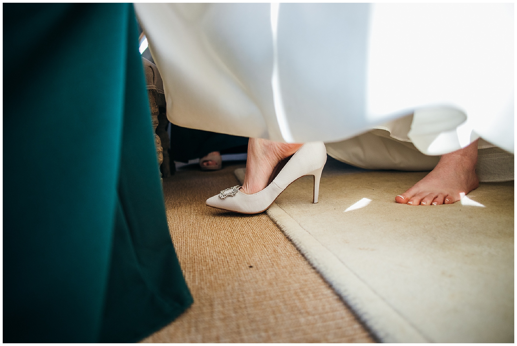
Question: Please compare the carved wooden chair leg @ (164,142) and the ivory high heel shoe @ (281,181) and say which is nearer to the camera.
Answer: The ivory high heel shoe

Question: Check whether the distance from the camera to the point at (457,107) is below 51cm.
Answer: Yep

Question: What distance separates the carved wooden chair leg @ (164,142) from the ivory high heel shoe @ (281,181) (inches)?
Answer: 23.9in

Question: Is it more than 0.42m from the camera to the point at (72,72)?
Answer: Nope

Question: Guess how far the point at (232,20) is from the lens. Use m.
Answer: 0.359m

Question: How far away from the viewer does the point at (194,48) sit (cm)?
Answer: 39.0cm

